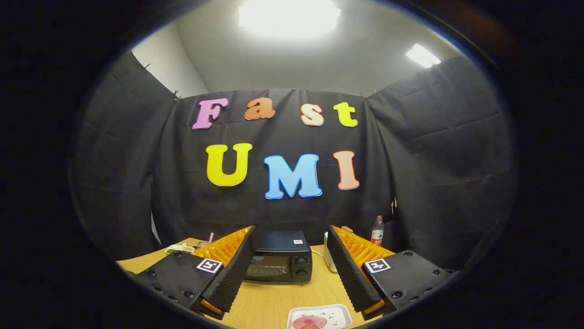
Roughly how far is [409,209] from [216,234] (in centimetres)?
121.5

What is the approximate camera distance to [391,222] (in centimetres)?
75.9

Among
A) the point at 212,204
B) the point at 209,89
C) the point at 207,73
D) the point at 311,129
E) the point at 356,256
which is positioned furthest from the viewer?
the point at 209,89

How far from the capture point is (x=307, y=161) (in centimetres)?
91.9

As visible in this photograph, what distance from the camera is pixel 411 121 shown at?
2.298 feet

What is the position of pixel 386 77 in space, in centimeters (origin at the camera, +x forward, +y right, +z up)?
(129.8, 126.0, 135.2)

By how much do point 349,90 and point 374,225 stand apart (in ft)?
5.95

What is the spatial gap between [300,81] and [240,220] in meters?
1.85

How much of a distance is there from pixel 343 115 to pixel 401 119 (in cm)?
47.0

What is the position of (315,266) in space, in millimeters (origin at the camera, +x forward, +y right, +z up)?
(469, 96, -490)

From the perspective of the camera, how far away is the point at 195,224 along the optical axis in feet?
2.38

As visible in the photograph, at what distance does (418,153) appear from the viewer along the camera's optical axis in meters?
0.66

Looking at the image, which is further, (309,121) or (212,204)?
(309,121)

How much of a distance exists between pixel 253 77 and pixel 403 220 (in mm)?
2285

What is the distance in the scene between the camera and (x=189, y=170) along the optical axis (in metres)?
0.81

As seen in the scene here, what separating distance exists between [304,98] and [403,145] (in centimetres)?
85.7

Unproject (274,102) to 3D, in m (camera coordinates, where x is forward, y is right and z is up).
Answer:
(1.025, -0.135, 0.543)

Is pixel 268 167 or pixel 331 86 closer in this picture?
pixel 268 167

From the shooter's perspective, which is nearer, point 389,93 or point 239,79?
point 389,93

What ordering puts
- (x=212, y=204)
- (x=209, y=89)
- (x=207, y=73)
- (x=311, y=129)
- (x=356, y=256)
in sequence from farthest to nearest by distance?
1. (x=209, y=89)
2. (x=207, y=73)
3. (x=311, y=129)
4. (x=212, y=204)
5. (x=356, y=256)

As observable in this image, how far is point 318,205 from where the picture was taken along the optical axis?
33.68 inches

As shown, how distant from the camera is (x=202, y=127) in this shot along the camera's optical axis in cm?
90.6

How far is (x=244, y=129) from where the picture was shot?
0.93m
